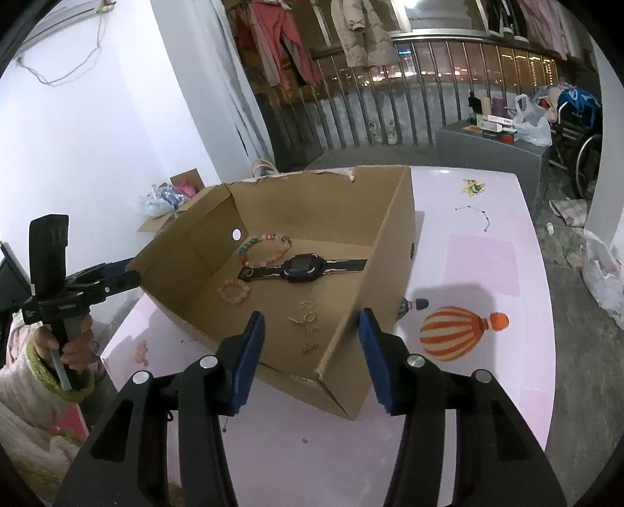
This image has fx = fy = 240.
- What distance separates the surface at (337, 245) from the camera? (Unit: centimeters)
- 32.4 cm.
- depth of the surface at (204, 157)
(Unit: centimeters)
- 117.1 cm.
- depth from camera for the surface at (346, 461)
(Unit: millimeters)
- 130 mm.
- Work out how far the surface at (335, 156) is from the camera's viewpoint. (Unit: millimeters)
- 2061 mm.
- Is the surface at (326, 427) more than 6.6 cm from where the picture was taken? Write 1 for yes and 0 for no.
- 1
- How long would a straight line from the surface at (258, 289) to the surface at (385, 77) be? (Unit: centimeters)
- 211.7 cm.
